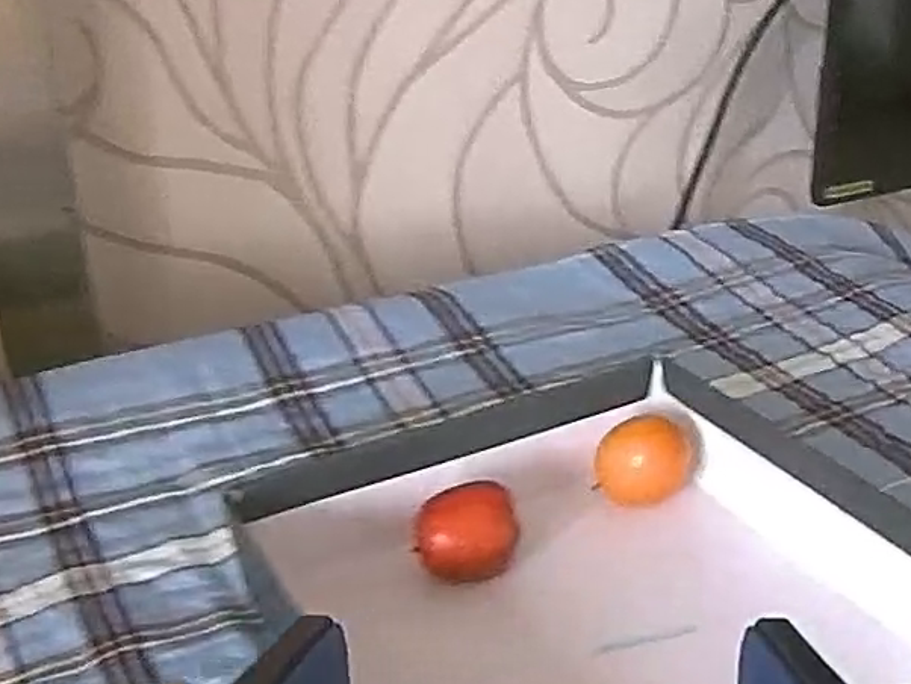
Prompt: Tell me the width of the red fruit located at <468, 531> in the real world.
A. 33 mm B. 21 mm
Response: A. 33 mm

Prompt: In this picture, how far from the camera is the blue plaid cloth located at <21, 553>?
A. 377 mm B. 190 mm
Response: A. 377 mm

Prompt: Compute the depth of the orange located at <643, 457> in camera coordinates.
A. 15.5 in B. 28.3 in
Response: A. 15.5 in

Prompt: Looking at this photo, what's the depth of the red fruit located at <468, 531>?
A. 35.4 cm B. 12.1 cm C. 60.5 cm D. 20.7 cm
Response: A. 35.4 cm

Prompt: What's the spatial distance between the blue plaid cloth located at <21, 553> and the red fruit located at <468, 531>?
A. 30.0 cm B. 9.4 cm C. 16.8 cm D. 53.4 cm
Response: C. 16.8 cm

